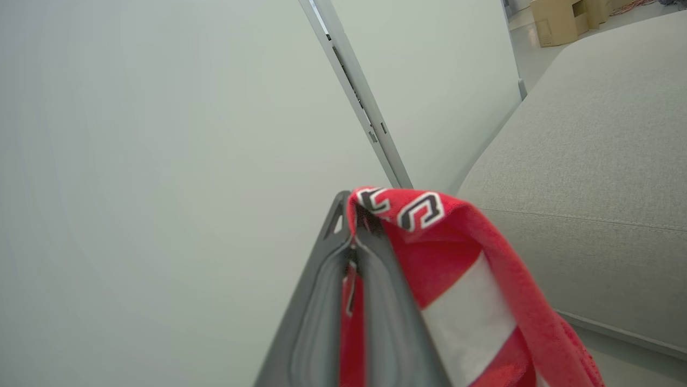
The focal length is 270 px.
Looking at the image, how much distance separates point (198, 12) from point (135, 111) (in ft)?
0.706

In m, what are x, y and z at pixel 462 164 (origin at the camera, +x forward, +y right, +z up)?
(1.014, 0.462, 0.113)

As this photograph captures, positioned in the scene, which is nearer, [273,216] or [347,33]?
[273,216]

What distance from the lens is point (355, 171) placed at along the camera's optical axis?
72.3 centimetres

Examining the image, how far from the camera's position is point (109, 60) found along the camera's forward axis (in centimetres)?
39.3

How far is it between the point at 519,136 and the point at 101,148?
835mm

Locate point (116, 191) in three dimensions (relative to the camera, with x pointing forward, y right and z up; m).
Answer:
(0.424, -0.375, 0.003)

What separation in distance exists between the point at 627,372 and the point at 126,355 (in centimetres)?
91.5

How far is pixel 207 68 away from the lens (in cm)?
48.3

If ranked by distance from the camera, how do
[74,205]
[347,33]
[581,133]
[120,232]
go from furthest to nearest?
[347,33] → [581,133] → [120,232] → [74,205]

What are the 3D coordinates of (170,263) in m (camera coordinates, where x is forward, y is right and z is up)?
(0.484, -0.320, -0.130)

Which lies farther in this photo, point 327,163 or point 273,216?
point 327,163

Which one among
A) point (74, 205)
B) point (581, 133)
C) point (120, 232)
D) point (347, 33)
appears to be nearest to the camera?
point (74, 205)

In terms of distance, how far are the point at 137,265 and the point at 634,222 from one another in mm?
787

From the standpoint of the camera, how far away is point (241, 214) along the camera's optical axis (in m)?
0.555

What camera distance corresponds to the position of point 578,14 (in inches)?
73.35

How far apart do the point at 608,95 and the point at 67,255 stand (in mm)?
1090

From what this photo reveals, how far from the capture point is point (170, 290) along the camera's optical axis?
0.488m

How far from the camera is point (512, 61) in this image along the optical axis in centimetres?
117.5

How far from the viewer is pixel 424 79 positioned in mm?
844

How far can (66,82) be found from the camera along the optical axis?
1.198ft

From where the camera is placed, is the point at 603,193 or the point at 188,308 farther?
the point at 188,308

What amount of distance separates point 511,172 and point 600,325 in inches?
12.42
